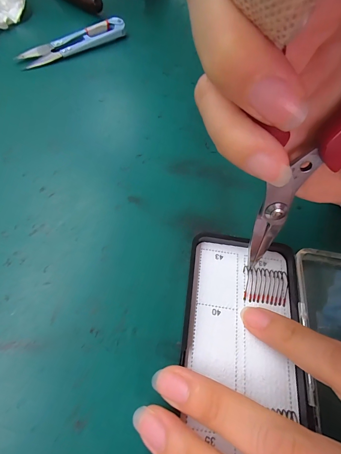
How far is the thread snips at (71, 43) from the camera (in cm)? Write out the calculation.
Opposite edges: (17, 60), (122, 19)
Real size ≈ 10.0 cm
Apparent size = √((122 − 17)² + (60 − 19)²) = 113 px
Focal length ≈ 260 px
Distance from the camera = focal length × real size ÷ apparent size = 260 × 10.0 ÷ 113 = 23.0 cm
